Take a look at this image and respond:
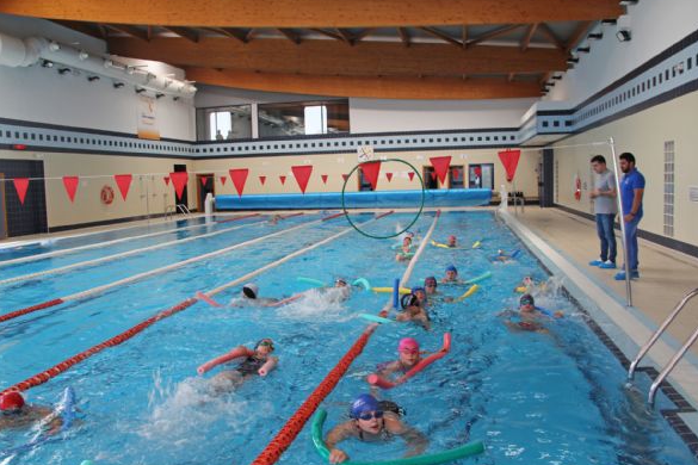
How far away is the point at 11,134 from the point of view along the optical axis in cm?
1419

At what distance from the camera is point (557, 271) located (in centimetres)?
738

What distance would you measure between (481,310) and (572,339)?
136 centimetres

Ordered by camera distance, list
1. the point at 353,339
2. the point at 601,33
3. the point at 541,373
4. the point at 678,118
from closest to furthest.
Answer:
the point at 541,373
the point at 353,339
the point at 678,118
the point at 601,33

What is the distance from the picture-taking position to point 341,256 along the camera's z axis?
33.6 ft

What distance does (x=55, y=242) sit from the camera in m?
13.4

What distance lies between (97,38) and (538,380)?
17682mm

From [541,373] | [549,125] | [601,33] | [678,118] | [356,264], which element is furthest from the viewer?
[549,125]

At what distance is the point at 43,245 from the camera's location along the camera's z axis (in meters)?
13.0

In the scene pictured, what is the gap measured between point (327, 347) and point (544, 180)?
1629cm

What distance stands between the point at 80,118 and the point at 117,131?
6.04ft

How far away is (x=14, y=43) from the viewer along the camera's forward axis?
43.1ft

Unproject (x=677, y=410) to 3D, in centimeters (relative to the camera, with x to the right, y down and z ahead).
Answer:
(169, 92, 310)

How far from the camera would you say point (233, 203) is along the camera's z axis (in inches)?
799

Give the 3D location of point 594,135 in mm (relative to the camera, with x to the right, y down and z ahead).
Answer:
(5271, -2085, 12904)

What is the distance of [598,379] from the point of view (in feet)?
13.0

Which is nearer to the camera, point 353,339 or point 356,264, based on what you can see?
point 353,339

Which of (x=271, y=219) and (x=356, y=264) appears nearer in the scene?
(x=356, y=264)

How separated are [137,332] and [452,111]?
18.3m

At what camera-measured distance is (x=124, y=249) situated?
11713 mm

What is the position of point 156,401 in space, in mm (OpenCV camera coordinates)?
(-1287, 1131, 3967)

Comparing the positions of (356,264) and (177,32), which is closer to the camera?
(356,264)

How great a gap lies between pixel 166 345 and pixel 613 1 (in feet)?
30.8
